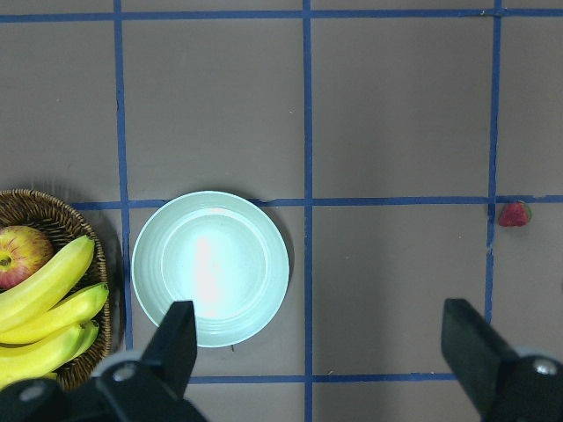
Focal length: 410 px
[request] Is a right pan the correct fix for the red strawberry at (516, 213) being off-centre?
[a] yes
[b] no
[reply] a
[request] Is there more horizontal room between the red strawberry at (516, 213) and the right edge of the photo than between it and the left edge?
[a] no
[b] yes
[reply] a
